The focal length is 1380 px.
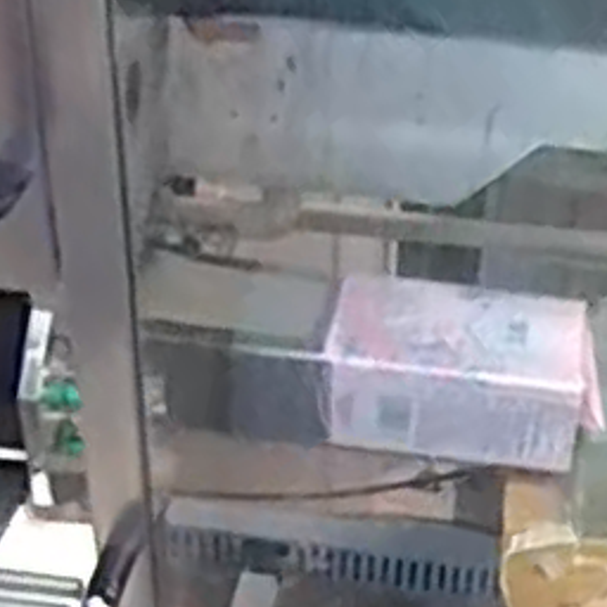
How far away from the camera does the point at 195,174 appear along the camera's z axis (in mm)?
1355

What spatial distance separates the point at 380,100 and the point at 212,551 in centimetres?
62.7

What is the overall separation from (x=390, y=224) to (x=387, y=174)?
22.3 centimetres

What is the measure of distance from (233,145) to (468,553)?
0.764m

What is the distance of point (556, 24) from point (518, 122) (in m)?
0.320

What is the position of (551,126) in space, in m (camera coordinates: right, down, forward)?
(0.231, -0.165, 1.285)

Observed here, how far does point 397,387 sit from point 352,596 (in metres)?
0.663

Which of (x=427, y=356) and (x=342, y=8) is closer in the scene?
(x=342, y=8)

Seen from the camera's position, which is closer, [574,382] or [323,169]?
[574,382]

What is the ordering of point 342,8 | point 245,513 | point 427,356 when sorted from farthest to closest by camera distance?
point 245,513 → point 427,356 → point 342,8

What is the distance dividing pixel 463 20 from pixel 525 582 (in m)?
0.404

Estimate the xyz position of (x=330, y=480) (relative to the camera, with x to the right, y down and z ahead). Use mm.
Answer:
(36, 235, 1832)

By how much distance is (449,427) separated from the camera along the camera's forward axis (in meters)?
1.057

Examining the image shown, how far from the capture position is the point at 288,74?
129.8 cm

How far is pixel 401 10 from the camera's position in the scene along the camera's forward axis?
3.120ft

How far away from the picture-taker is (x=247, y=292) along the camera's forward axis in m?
1.141

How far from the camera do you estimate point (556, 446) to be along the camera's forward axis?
41.47 inches

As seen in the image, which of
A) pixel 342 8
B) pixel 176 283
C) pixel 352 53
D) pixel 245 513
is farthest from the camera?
pixel 245 513

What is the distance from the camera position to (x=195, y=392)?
105.7 centimetres

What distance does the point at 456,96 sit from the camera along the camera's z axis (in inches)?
50.71

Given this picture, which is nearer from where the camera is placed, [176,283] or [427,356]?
[427,356]

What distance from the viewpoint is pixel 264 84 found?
1.304m

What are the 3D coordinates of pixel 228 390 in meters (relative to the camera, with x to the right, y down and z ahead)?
(-0.056, 0.066, 1.053)
